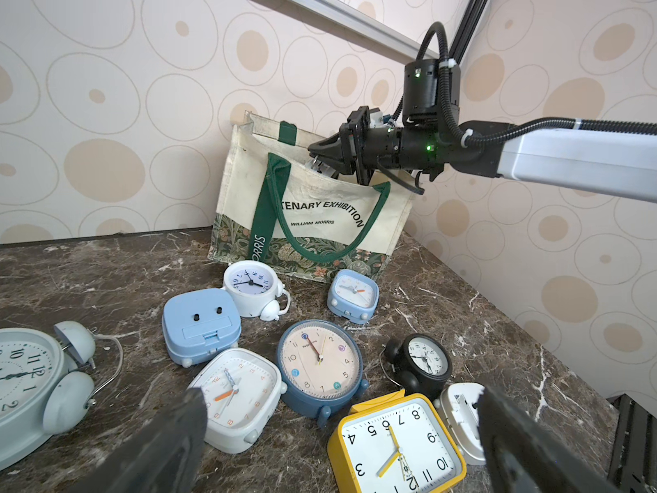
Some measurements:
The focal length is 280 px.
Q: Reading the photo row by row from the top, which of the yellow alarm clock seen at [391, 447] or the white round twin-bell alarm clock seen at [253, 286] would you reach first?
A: the white round twin-bell alarm clock
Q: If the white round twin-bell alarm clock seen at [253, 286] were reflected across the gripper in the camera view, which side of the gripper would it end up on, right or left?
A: right
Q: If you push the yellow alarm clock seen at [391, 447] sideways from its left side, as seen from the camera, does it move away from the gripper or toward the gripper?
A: away from the gripper
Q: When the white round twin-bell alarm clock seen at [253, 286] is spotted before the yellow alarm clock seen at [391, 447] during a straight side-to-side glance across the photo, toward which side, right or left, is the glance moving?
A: right
